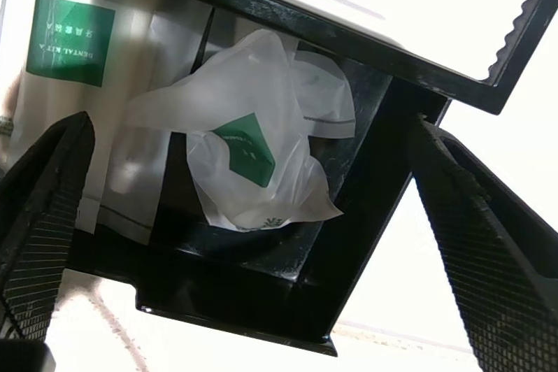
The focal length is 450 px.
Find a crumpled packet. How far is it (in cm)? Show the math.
Position in the image: (255, 142)
Edge pixels: (199, 68), (254, 229)
Apparent span = sqrt((254 - 199)**2 + (229 - 68)**2) = 170 px
Physical span ~ 6.7 cm
Distance = focal length * physical span / apparent span = 450 * 6.7 / 170 = 17.7 cm
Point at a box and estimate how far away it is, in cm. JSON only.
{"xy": [247, 310], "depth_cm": 18.6}
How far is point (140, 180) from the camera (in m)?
0.184
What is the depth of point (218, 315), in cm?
17.9
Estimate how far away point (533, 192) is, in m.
0.383
